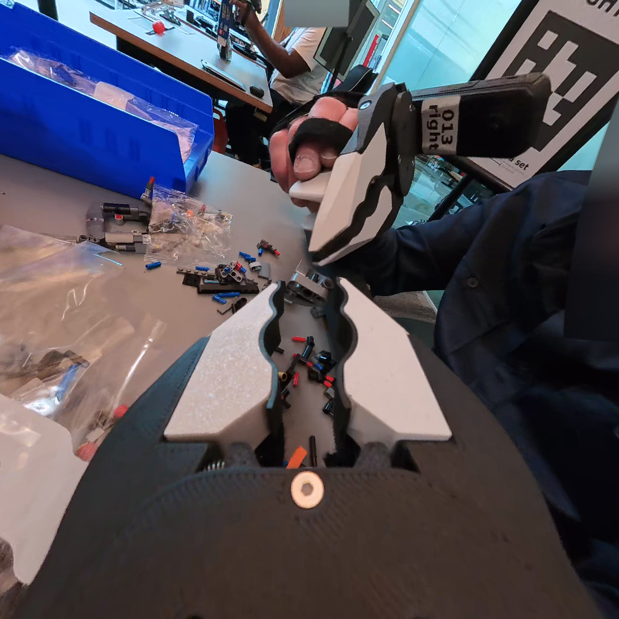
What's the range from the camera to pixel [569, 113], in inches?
18.6in
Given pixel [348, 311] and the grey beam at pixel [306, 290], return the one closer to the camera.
pixel [348, 311]
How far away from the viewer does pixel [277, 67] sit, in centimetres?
138.2cm
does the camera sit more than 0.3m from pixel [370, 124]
no
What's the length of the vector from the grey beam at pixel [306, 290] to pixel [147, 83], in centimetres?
49.5cm
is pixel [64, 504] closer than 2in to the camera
no
